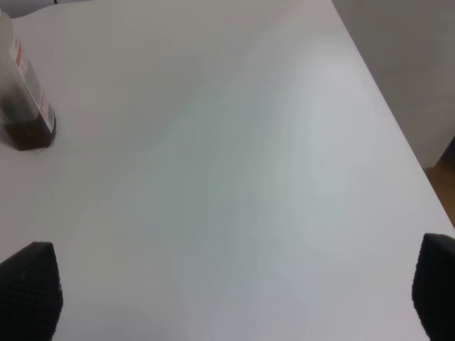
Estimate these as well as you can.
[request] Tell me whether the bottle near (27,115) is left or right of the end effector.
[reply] Left.
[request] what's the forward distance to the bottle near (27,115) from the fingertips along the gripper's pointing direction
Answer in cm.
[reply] 30.8 centimeters.
